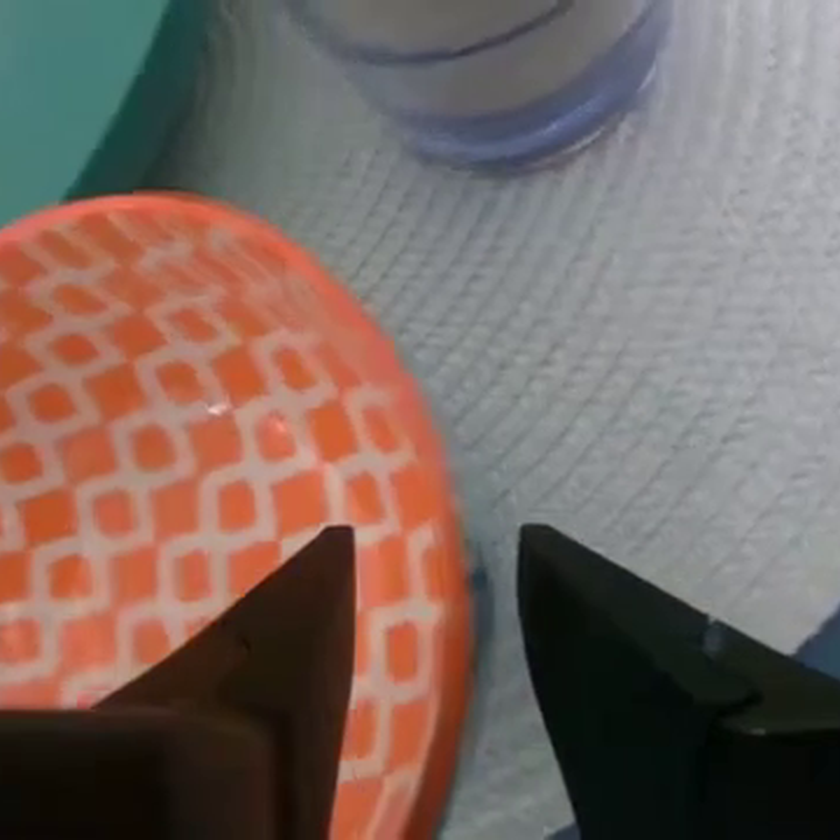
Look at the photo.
For the bowl located at <131, 404>, give the up-or-down offset from the gripper's boresight in the wrist image. Answer in millimeters.
up: 8 mm
Estimate how much forward motion is left before the fingertips draw level with the bowl located at <131, 404>.
Options: 82 mm | 42 mm | 11 mm | 21 mm
42 mm
how far is the bowl located at <131, 404> off the gripper centerline, left or right?
Options: left: 55 mm | right: 55 mm
left: 55 mm
